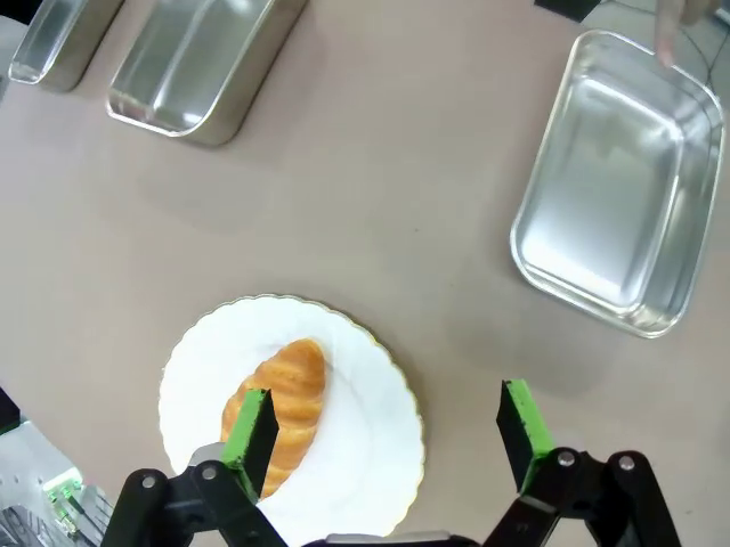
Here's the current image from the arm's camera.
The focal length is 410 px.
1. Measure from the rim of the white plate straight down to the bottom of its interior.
Roughly 1.0cm
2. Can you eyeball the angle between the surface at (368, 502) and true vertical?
Roughly 80 degrees
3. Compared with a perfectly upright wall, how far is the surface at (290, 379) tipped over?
Roughly 82 degrees
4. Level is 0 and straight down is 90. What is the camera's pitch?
Roughly 79 degrees
